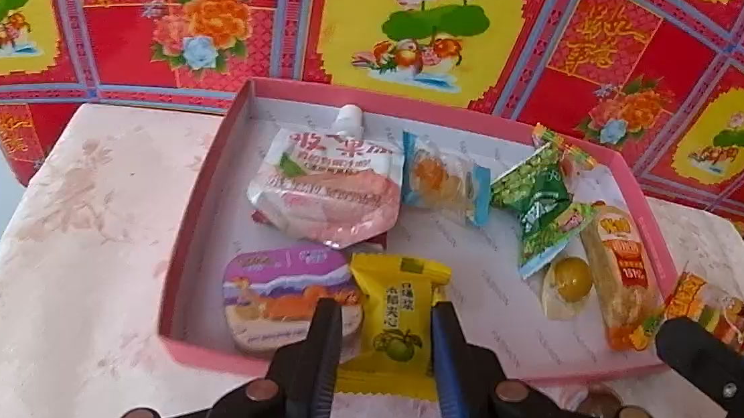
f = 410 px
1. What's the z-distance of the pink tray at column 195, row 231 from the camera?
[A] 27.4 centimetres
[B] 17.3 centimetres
[B] 17.3 centimetres
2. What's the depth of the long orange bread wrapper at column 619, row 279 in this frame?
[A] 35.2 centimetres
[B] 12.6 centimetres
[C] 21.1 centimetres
[C] 21.1 centimetres
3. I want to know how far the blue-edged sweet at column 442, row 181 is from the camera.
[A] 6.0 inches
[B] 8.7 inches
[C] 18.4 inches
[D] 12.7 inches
[B] 8.7 inches
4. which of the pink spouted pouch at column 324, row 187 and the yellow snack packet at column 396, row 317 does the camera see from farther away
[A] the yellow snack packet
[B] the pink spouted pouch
[B] the pink spouted pouch
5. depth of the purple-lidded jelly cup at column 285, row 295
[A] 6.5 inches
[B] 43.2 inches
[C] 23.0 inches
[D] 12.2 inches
[A] 6.5 inches
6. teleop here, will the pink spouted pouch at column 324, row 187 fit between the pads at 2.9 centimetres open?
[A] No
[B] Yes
[A] No
